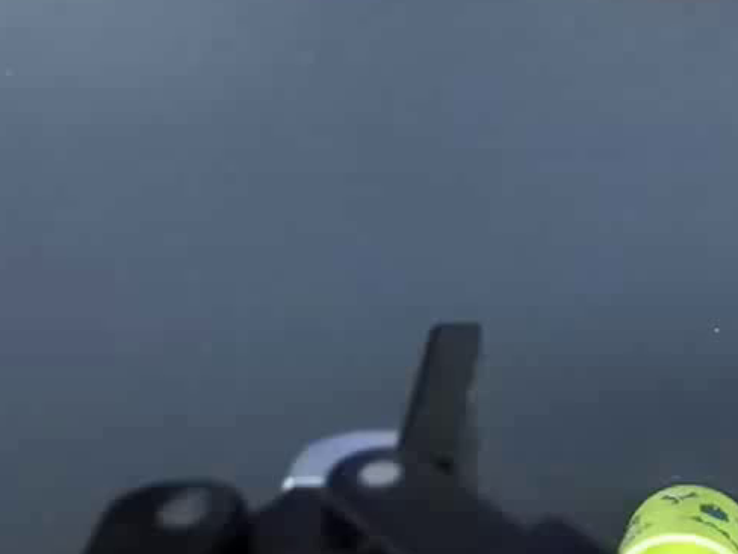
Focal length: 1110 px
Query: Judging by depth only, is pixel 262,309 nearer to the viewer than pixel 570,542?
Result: no
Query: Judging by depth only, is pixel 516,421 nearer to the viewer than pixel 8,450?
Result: yes
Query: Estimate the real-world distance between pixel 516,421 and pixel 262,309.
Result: 18.2 cm
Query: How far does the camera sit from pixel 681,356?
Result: 66.1 cm
